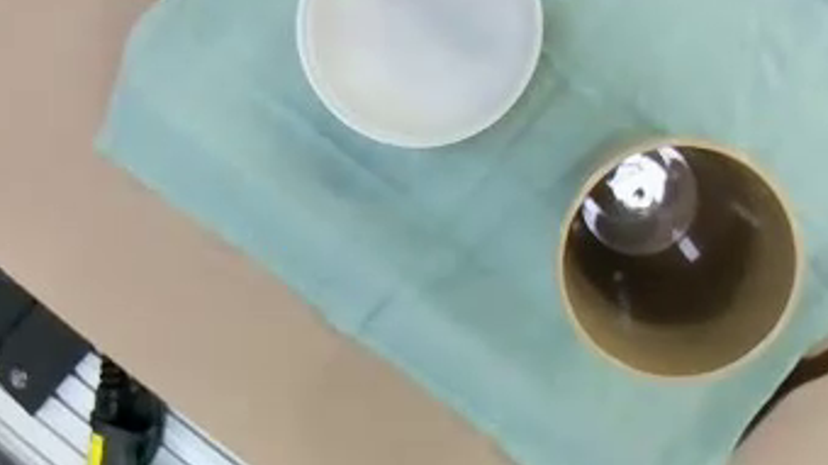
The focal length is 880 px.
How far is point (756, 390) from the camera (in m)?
0.448
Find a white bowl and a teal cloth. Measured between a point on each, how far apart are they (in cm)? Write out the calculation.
White bowl: at (417, 13), depth ≈ 41.8 cm
Teal cloth: at (736, 6), depth ≈ 40.4 cm
Difference across the image ≈ 16.1 cm
Depth difference = 41.8 − 40.4 = 1.4 cm
Straight-line distance = √(difference across the image² + depth difference²) = √(16.1² + 1.4²) = 16.2 cm
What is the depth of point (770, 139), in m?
0.420
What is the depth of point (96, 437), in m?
0.663
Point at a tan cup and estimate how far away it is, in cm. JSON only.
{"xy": [683, 261], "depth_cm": 42.8}
